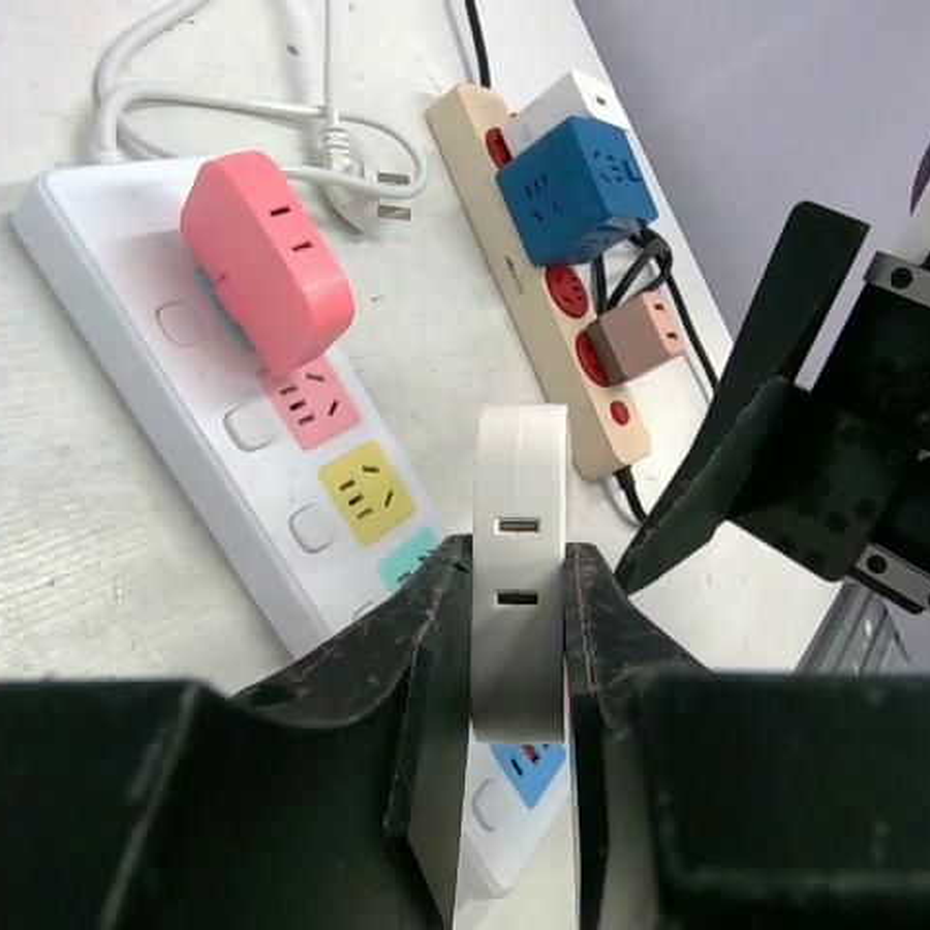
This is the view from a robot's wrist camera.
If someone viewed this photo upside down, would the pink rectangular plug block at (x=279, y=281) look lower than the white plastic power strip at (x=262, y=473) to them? yes
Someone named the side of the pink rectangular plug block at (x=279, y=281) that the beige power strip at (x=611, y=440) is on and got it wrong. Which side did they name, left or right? left
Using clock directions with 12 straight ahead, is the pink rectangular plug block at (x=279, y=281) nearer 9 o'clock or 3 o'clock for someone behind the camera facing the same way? 9 o'clock
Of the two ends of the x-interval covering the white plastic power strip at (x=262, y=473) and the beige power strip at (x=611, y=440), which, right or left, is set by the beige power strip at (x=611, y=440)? right
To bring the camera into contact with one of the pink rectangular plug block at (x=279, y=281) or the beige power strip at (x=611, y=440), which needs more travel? the beige power strip
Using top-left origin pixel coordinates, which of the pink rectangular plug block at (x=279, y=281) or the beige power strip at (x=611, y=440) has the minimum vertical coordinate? the pink rectangular plug block
